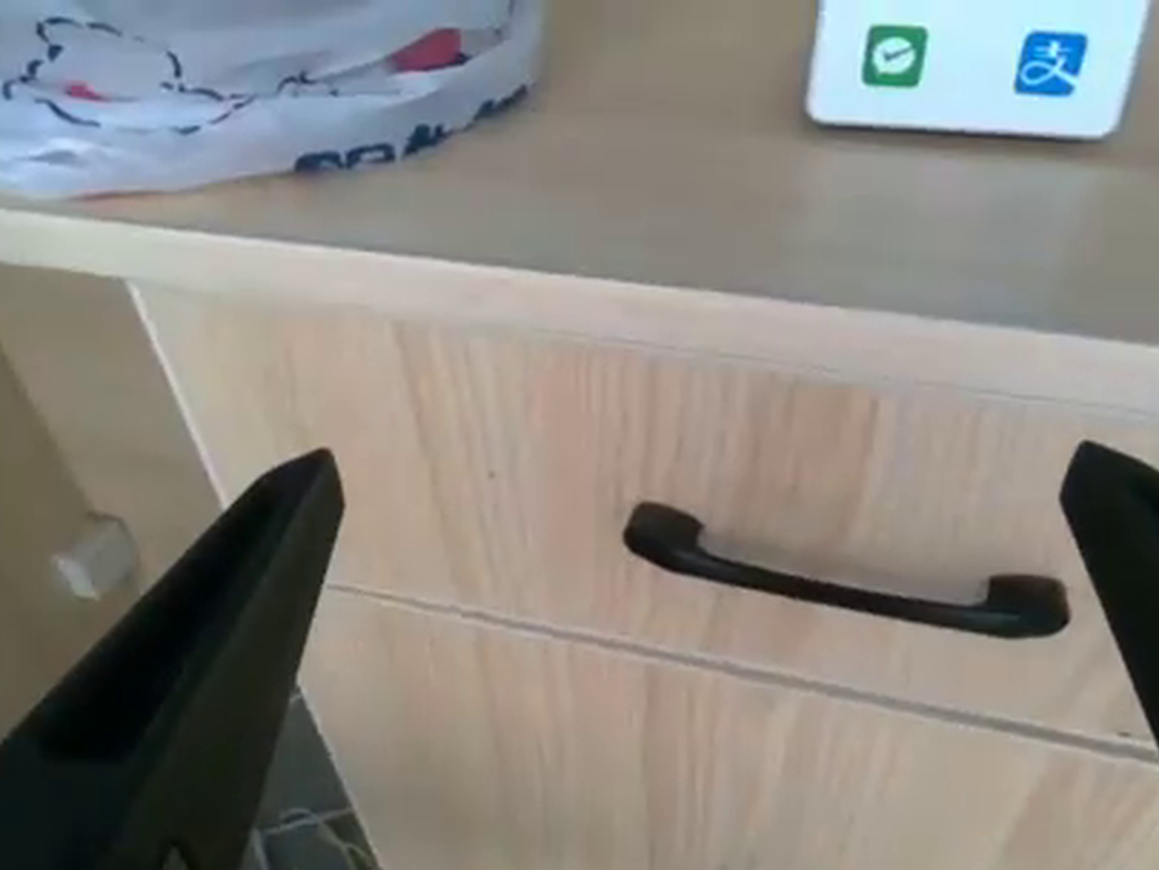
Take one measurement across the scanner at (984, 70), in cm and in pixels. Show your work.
Real size ≈ 9.6 cm
Endpoints: (808, 70), (1134, 70)
Apparent size = 1134 - 808 = 326 px
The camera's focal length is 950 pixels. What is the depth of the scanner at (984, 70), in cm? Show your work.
Distance from the camera = focal length * real size / apparent size = 950 * 9.6 / 326 = 28.0 cm
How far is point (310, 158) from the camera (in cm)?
27.7
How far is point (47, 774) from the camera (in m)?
0.072
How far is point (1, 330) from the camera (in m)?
1.040
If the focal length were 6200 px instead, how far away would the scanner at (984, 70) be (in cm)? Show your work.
Distance from the camera = focal length * real size / apparent size = 6200 * 9.6 / 326 = 182.6 cm
